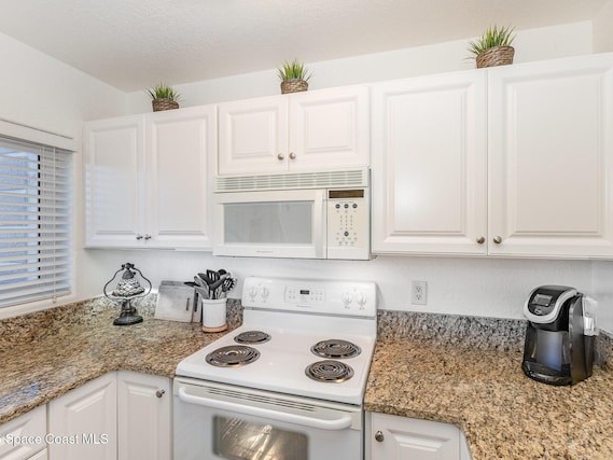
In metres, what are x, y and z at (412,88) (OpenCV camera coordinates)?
(0.47, -0.63, 1.40)

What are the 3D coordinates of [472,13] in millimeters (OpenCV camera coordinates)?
(753, -982, 1429)

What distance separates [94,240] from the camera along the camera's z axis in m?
1.98

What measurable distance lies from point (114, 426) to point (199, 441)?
456 millimetres

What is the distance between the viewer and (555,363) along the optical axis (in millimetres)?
1208

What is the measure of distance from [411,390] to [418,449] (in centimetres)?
18

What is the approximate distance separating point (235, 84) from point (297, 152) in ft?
2.76

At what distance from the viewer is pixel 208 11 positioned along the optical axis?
1.42 m

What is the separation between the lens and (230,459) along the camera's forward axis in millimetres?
1320

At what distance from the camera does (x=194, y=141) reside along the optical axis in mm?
1752

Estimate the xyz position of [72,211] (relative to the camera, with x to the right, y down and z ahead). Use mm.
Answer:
(-1474, -115, 1982)

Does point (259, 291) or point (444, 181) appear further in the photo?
point (259, 291)

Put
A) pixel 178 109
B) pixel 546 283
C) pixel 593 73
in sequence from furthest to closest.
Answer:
pixel 178 109 > pixel 546 283 > pixel 593 73

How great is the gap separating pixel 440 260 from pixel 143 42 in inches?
76.7

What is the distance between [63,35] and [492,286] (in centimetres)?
254

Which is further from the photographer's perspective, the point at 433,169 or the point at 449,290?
the point at 449,290

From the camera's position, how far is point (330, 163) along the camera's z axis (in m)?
1.52

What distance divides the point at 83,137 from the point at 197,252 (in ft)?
3.35

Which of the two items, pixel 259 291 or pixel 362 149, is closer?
pixel 362 149

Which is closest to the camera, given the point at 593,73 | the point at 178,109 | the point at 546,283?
the point at 593,73

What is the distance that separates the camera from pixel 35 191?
1.84 m

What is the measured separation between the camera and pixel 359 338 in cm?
168

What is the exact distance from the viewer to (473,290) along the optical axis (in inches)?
64.2
